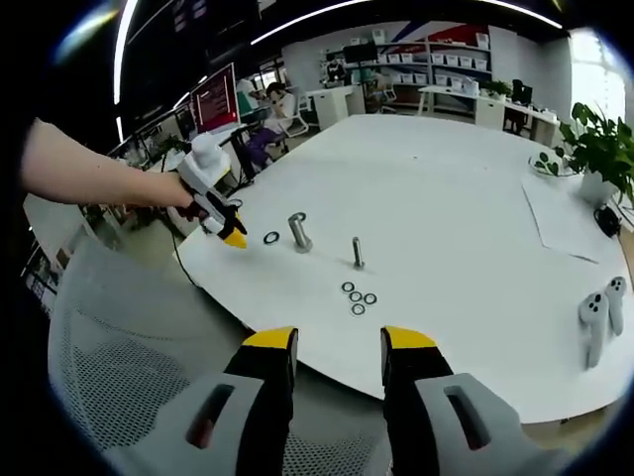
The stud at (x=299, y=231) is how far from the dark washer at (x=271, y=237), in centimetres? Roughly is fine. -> ~10 centimetres
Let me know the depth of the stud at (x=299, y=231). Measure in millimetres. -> ~343 millimetres
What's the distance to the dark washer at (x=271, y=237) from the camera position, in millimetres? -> ~414 millimetres
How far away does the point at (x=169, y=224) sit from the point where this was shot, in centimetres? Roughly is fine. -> ~220 centimetres
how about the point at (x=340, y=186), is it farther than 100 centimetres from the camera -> nope
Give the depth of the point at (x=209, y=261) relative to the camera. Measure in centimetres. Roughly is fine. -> ~40 centimetres
